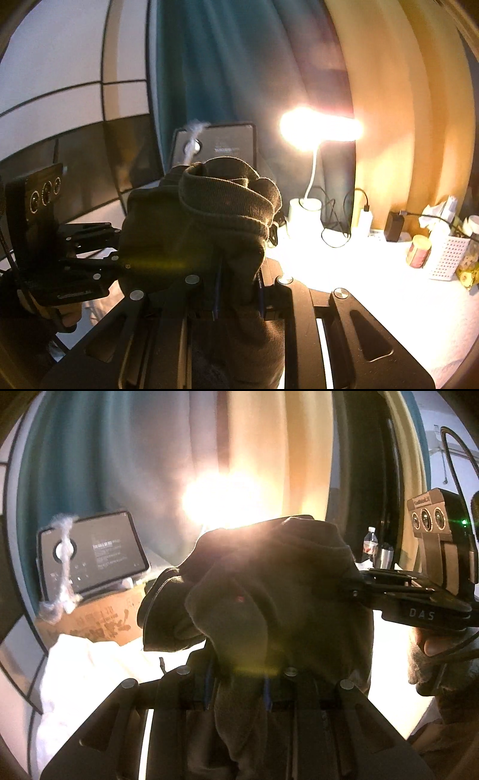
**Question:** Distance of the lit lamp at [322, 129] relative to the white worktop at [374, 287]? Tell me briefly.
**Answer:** 32.4 cm or so.

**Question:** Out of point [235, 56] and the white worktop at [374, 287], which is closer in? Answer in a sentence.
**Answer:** The nearer one is the white worktop at [374, 287].

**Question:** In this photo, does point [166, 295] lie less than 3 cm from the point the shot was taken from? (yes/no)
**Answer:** no

